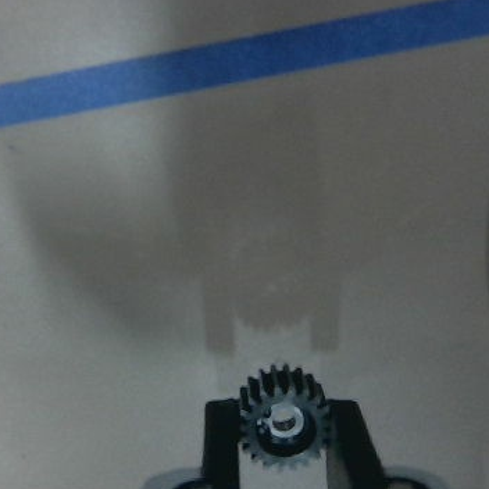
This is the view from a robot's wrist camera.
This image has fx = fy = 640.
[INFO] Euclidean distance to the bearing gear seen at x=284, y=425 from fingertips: 1.3 centimeters
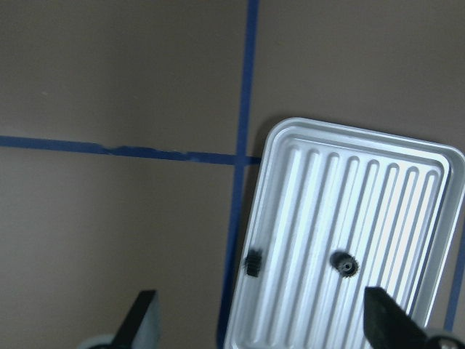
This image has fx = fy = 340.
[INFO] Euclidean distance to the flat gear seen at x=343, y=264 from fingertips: 19.9 centimeters
